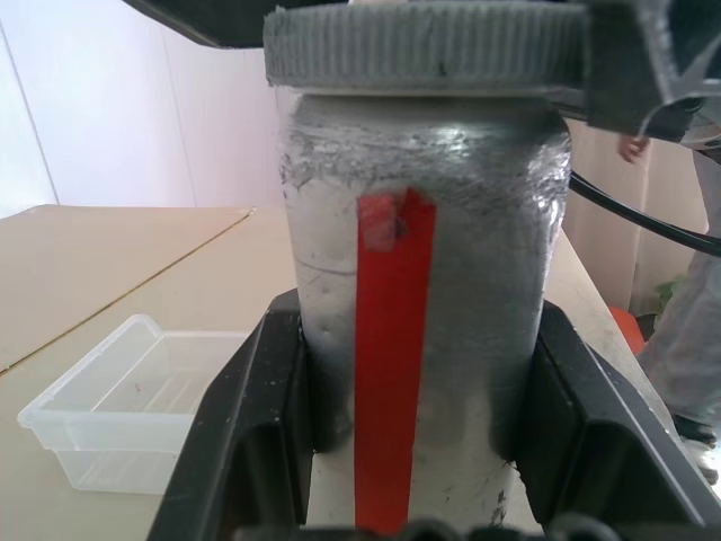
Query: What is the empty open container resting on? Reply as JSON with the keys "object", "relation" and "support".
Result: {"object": "empty open container", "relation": "on", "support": "table"}
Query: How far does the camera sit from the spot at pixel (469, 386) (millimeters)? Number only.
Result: 66
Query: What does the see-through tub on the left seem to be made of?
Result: Clear plastic
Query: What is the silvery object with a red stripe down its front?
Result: It is a jar-like container with a ridged lid, held between the black gripper fingers.
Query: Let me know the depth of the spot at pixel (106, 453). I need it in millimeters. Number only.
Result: 203
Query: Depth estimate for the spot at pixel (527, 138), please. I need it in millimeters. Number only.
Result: 58
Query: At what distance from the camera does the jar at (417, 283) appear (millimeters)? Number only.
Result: 60
